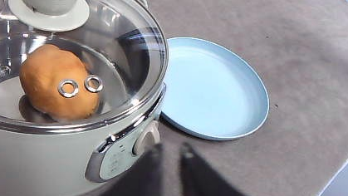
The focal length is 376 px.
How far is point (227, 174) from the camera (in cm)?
48.1
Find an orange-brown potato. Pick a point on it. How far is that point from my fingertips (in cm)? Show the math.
Where the fingertips would meet: at (171, 155), depth ~ 13.3 cm
Orange-brown potato: at (47, 77), depth ~ 37.9 cm
Ahead = object depth - fingertip depth = 37.9 - 13.3 = 24.6 cm
Right of the fingertips ~ -12.4 cm
Down from the fingertips ~ -2.9 cm
Straight-line distance = sqrt(ahead**2 + right**2 + down**2) = sqrt(24.6**2 + (-12.4)**2 + (-2.9)**2) = 27.7 cm
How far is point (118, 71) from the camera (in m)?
0.475
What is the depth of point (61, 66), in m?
0.387
